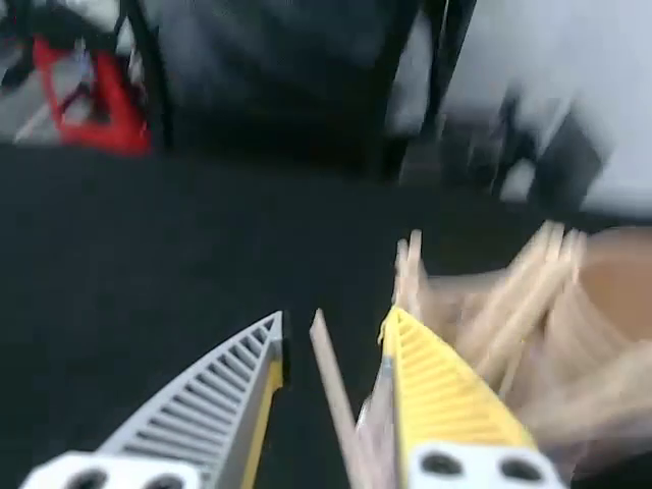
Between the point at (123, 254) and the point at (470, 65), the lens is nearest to the point at (123, 254).
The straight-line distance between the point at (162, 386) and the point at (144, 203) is 196 millimetres.
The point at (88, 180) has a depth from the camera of 476 millimetres.
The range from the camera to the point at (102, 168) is 490 millimetres.
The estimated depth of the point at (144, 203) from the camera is 461 millimetres.
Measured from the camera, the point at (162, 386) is 340 millimetres away.
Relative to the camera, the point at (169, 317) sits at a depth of 378 millimetres.
